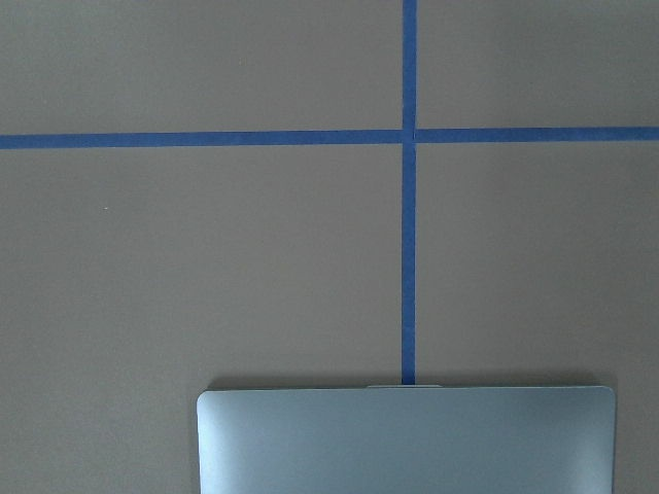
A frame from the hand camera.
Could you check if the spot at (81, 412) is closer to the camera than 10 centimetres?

No

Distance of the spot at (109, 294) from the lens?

About 35.3 centimetres from the camera.

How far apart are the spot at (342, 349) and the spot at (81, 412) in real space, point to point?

Close to 20.3 centimetres.

